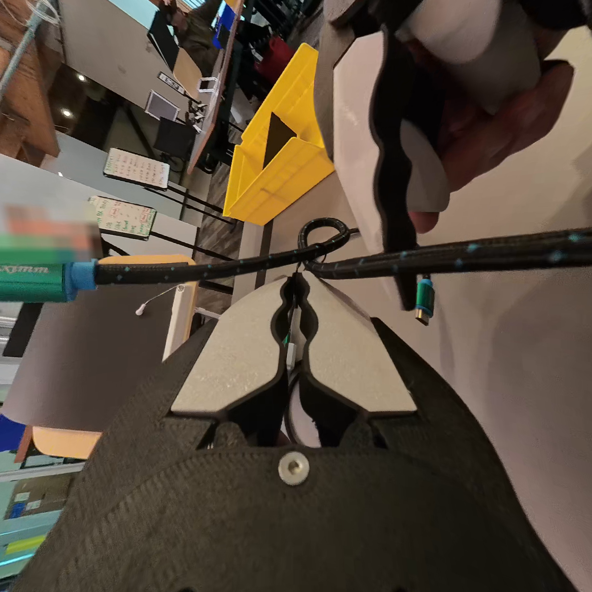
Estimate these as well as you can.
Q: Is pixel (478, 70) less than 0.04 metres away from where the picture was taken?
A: no
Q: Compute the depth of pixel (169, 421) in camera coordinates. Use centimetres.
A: 6.1
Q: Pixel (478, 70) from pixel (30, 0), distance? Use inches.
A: 253.9
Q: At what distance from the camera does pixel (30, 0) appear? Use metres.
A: 3.456
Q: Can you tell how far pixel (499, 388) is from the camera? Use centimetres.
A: 19.8
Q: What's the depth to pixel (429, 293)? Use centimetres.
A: 21.1
